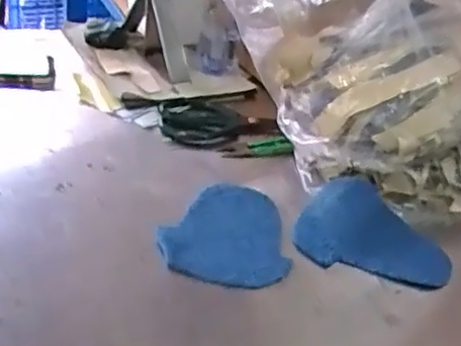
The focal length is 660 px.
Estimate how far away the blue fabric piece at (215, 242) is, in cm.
64.9
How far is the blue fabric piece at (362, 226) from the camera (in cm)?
66.2
